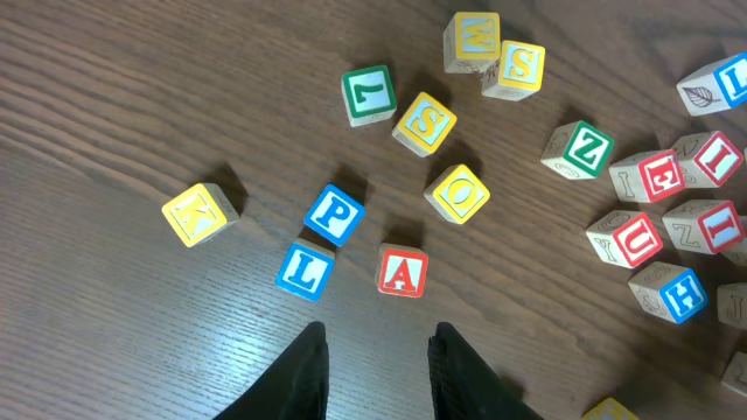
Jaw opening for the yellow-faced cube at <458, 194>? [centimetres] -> 3.3 cm
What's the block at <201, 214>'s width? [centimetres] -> 3.7 cm
